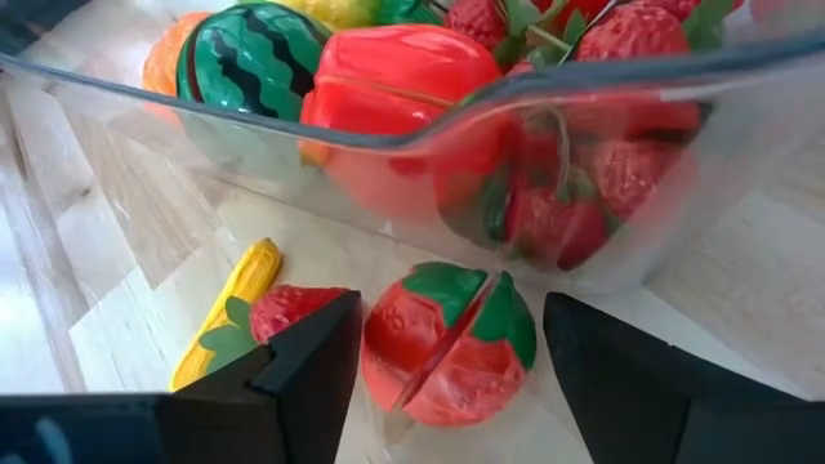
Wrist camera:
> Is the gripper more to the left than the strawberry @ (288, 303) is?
No.
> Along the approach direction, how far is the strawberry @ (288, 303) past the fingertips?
1.8 cm.
